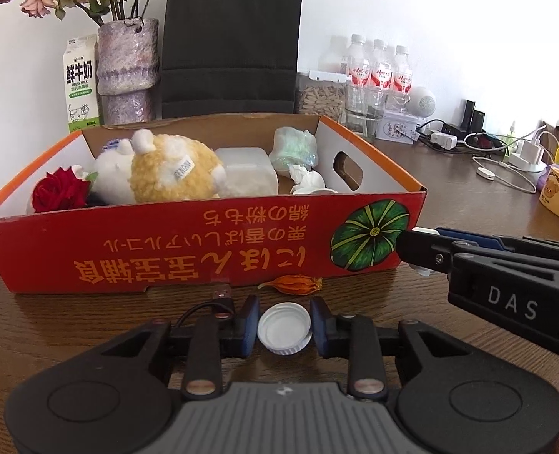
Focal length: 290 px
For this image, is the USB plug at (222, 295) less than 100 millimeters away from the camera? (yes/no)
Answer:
No.
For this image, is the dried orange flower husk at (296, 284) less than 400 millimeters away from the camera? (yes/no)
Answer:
Yes.
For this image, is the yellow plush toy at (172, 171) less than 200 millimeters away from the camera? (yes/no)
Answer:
Yes.
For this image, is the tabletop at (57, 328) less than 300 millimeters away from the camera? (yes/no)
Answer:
Yes.
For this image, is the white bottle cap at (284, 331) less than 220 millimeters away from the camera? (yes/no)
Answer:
Yes.
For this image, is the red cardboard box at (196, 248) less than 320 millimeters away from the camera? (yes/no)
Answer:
Yes.
